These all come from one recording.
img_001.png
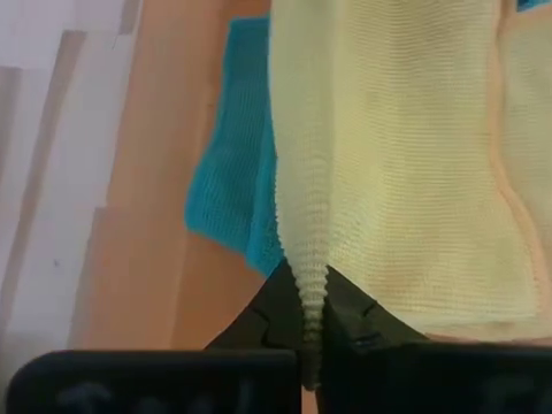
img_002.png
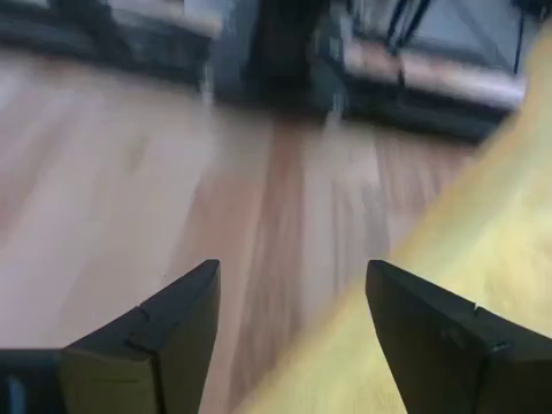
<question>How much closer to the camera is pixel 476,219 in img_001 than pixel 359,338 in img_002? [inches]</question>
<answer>1.5</answer>
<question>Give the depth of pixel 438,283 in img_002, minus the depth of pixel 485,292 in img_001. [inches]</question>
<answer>3.2</answer>
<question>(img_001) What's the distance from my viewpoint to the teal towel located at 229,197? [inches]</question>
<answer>6.7</answer>
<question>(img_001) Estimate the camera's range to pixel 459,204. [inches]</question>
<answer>6.1</answer>
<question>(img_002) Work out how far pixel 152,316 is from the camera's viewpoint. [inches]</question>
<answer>2.7</answer>
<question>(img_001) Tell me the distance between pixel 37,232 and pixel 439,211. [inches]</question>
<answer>7.9</answer>
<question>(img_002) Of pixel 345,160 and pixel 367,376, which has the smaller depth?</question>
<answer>pixel 367,376</answer>
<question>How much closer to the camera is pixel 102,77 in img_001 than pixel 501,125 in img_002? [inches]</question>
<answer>6.4</answer>
